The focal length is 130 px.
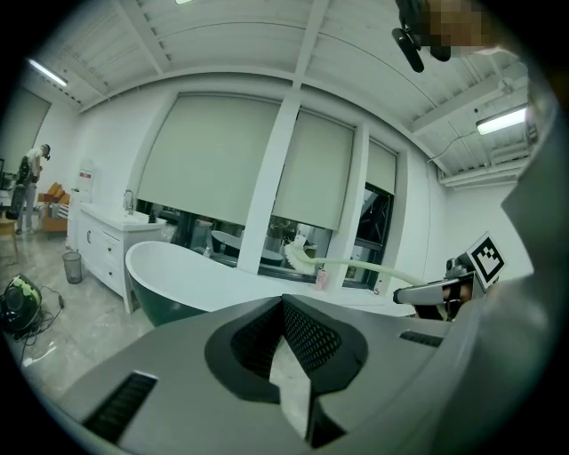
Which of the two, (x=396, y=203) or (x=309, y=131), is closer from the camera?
(x=309, y=131)

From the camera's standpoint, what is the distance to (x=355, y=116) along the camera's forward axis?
49.86 inches

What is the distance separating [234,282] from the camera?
1.116 m

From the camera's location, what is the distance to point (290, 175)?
137.1 centimetres

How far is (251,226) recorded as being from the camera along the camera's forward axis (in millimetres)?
1195

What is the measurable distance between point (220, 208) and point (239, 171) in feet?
1.412

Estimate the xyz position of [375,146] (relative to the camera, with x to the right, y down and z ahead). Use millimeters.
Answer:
(1293, -1147, 1506)

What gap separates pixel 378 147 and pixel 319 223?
1466 millimetres

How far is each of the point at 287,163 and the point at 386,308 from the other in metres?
2.251

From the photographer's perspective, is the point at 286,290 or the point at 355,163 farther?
the point at 355,163

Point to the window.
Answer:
(373, 235)

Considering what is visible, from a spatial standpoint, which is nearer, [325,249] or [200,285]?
[200,285]

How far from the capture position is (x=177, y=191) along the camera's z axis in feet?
3.979

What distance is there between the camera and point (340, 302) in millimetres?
1303

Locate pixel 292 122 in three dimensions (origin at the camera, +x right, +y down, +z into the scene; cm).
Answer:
(8.6, -112.4, 121.7)

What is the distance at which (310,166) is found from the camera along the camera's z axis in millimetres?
1394

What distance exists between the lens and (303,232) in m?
1.606

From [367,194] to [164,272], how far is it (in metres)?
2.365
